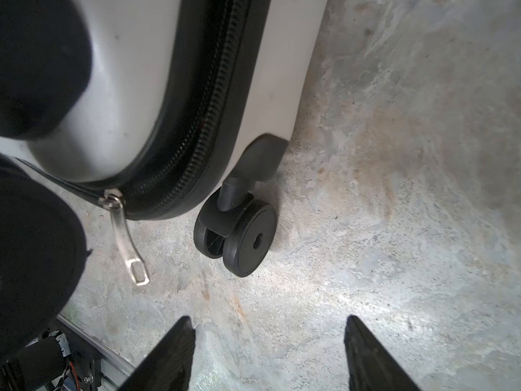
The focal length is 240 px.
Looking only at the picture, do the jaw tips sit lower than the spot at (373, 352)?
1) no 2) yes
1
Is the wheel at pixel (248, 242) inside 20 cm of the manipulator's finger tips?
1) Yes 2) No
1
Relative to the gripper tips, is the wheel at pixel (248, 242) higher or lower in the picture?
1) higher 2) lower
1
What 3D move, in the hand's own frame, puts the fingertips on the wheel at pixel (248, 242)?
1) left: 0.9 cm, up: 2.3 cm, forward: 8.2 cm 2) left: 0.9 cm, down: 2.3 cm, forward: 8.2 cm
2
